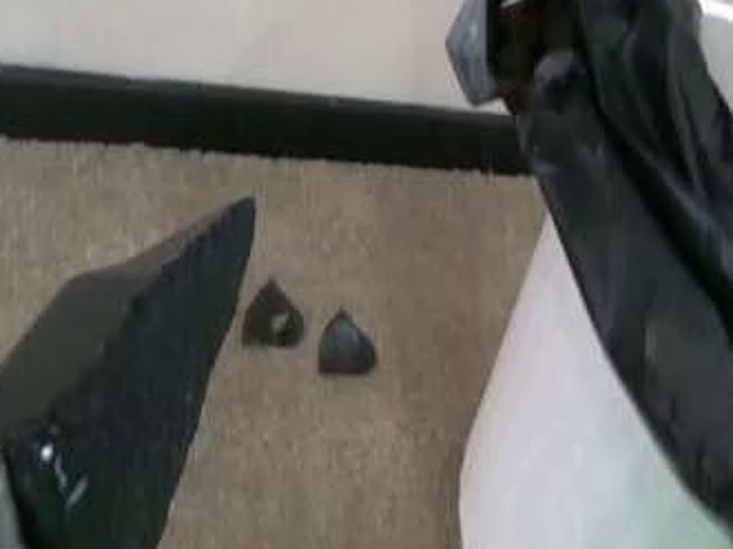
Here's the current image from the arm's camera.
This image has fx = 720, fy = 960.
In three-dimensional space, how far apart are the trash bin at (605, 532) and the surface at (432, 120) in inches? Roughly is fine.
15
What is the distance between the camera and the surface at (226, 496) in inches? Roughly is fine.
19
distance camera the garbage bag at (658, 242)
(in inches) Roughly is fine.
11
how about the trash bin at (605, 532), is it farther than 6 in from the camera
yes
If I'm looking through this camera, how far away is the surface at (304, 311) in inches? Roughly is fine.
23
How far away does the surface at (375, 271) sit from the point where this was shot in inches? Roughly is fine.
24
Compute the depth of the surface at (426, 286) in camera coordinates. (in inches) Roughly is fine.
24
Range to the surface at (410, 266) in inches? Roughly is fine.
25
